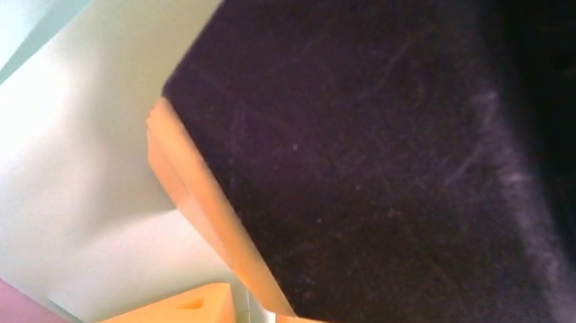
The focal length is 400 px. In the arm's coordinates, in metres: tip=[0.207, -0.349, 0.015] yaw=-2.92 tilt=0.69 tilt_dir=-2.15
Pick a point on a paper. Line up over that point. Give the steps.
Paper: pixel (82, 164)
Going straight down, the gripper lands at: (244, 298)
Error right in the picture ≈ -0.037 m
Error up in the picture ≈ 0.032 m
Picture right, in the arm's axes = (cos(yaw), sin(yaw)) = (cos(-2.92), sin(-2.92)) = (-0.976, -0.220)
Picture up, in the arm's axes = (-sin(yaw), cos(yaw)) = (0.220, -0.976)
Move = error right · picture right + error up · picture up = -0.037 · (-0.976, -0.220) + 0.032 · (0.220, -0.976) = (0.043, -0.023) m
New position = tip + move = (0.207, -0.349) + (0.043, -0.023) = (0.250, -0.372) m
Distance to move = √(0.043² + (-0.023)²) = 0.049 m
Lined up before the move (within 0.02 m)? 0.049 ≥ 0.02, so no
